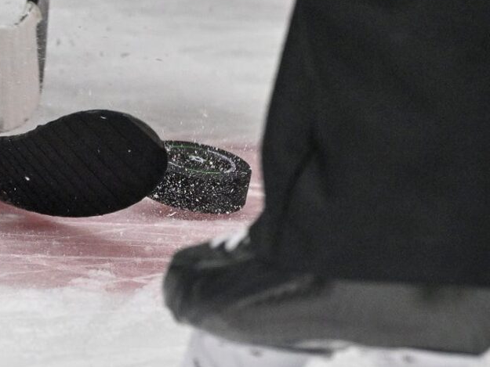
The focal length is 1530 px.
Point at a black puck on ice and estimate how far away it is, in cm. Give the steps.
Pixel: (202, 179)
Opposite edges: (164, 174), (249, 185)
Size in pixels = √((249 − 164)² + (185 − 174)²) = 86 px
True size ≈ 6.6 cm
Distance from the camera = focal length × true size / size in pixels = 1530 × 6.6 / 86 = 117.4 cm
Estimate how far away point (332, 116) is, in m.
0.72
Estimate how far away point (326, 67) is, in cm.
72.1
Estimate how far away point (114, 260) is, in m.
1.06
